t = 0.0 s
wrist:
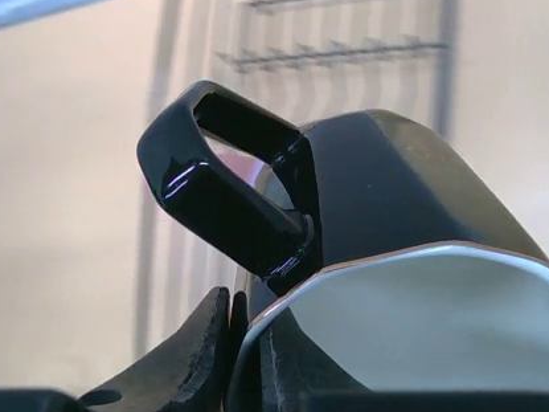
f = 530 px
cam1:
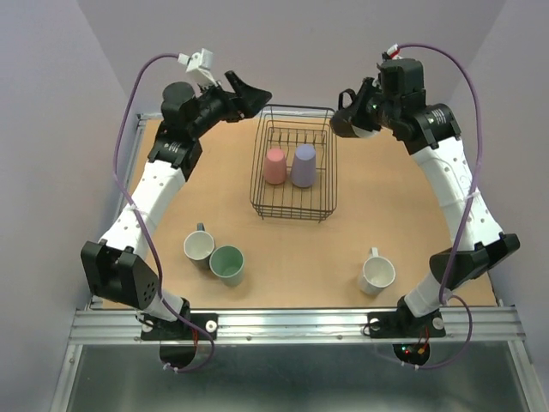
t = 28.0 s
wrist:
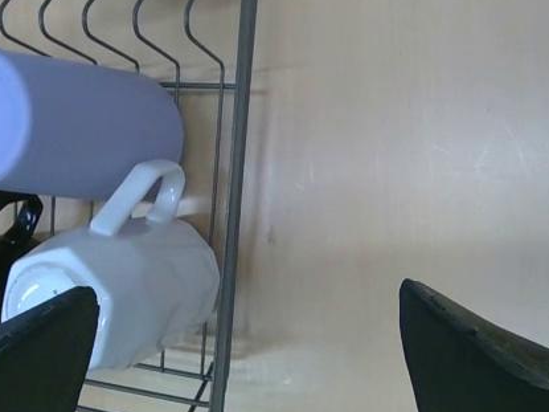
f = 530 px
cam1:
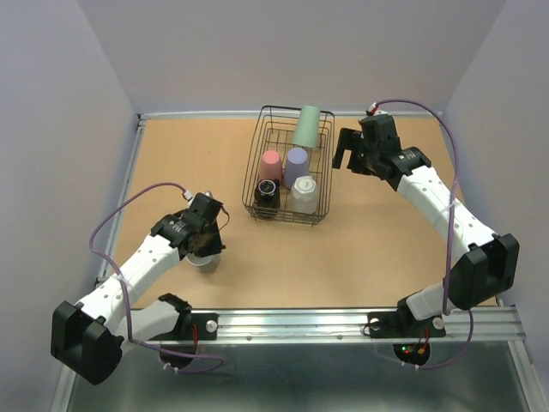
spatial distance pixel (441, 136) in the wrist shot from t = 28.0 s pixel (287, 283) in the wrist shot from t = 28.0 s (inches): 5.3
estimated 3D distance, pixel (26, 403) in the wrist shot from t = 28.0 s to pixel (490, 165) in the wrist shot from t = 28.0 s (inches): 11.5
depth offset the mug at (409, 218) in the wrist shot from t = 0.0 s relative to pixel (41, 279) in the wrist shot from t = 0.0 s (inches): -22.5
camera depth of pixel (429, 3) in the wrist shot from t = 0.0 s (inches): 19.5
